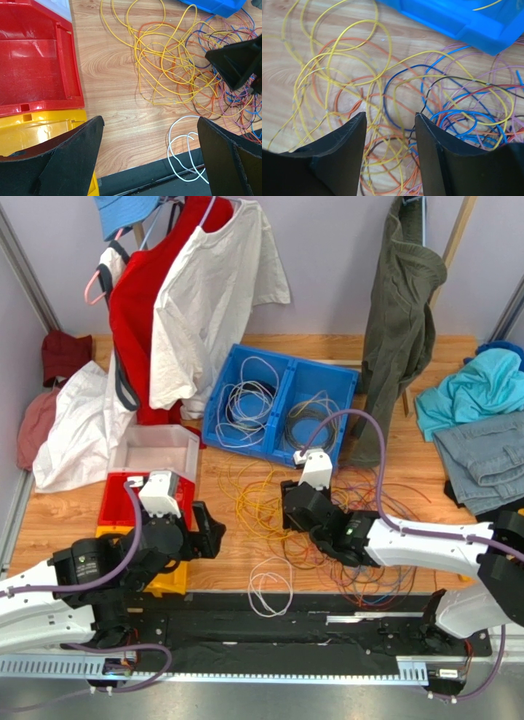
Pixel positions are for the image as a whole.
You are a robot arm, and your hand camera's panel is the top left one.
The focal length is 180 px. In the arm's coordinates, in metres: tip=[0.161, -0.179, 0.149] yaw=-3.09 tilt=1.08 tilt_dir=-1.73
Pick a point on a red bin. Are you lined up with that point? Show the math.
Red bin: at (19, 61)
Where the gripper would land if it went straight down: (117, 125)
Offset right in the picture ≈ -0.139 m
Offset up in the picture ≈ 0.084 m
Picture right, in the arm's axes = (cos(yaw), sin(yaw)) = (cos(-3.09), sin(-3.09)) = (-0.999, -0.052)
Picture up, in the arm's axes = (-sin(yaw), cos(yaw)) = (0.052, -0.999)
Move = offset right * picture right + offset up * picture up = -0.139 * (-0.999, -0.052) + 0.084 * (0.052, -0.999) = (0.143, -0.077) m
New position = tip + move = (0.161, -0.179) + (0.143, -0.077) = (0.304, -0.256) m
Length of the move = sqrt(0.143^2 + (-0.077)^2) = 0.162 m
Lined up (within 0.02 m)? 0.162 >= 0.02, so no
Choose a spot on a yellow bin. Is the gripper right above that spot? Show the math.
Yellow bin: at (27, 130)
Where the gripper would land if it went straight down: (117, 125)
Offset right in the picture ≈ -0.120 m
Offset up in the picture ≈ -0.009 m
Picture right, in the arm's axes = (cos(yaw), sin(yaw)) = (cos(-3.09), sin(-3.09)) = (-0.999, -0.052)
Picture up, in the arm's axes = (-sin(yaw), cos(yaw)) = (0.052, -0.999)
Move = offset right * picture right + offset up * picture up = -0.120 * (-0.999, -0.052) + (-0.009) * (0.052, -0.999) = (0.119, 0.015) m
New position = tip + move = (0.161, -0.179) + (0.119, 0.015) = (0.280, -0.164) m
Length of the move = sqrt(0.119^2 + 0.015^2) = 0.120 m
Lined up (within 0.02 m)? 0.120 >= 0.02, so no
